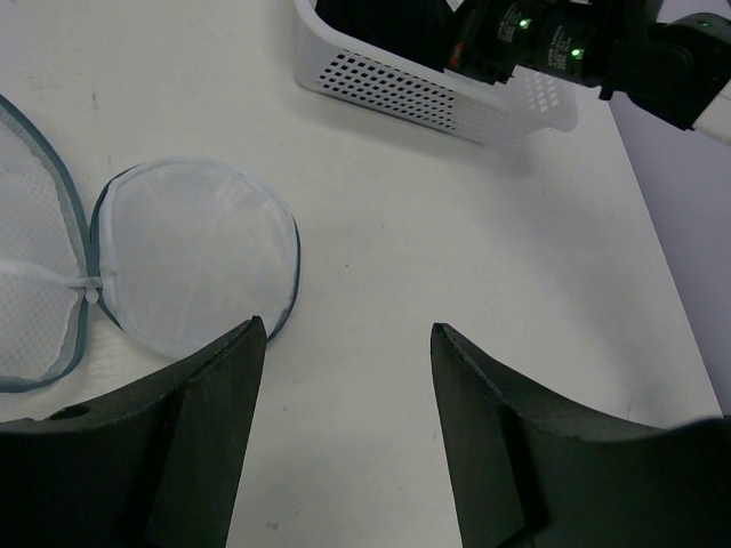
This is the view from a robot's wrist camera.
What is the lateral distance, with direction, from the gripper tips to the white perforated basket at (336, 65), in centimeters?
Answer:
2.4 centimeters left
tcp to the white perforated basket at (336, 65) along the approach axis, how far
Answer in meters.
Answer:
0.327 meters
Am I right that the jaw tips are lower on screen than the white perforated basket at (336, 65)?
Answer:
yes
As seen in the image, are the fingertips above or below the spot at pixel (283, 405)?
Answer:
above
